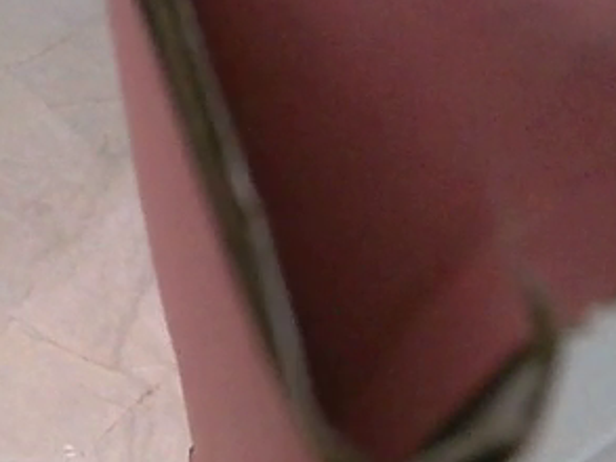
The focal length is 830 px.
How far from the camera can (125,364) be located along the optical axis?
0.275 meters

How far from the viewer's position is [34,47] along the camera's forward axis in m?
0.252

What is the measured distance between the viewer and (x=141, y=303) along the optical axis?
0.279 meters

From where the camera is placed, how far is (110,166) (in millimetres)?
271

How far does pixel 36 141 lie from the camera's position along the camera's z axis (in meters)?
0.253

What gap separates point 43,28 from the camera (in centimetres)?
25.4

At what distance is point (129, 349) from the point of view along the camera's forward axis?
0.275m

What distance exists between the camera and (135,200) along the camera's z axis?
27.8 centimetres
